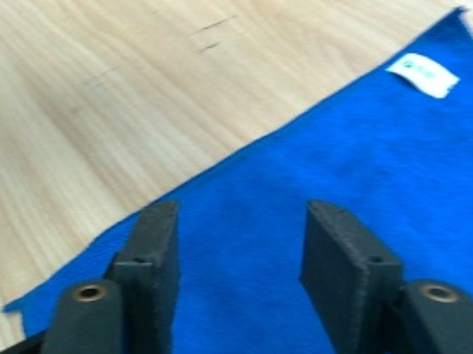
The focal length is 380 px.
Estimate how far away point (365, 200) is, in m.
0.182
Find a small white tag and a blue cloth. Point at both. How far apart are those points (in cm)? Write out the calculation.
Small white tag: pixel (432, 79), depth ~ 22.6 cm
Blue cloth: pixel (451, 169), depth ~ 19.0 cm
Offset in the image plane ~ 5.9 cm
Depth offset = 22.6 - 19.0 = 3.6 cm
Straight-line distance = sqrt(offset in the image plane**2 + depth offset**2) = sqrt(5.9**2 + 3.6**2) = 6.9 cm
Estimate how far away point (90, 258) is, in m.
0.173
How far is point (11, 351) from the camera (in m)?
0.061
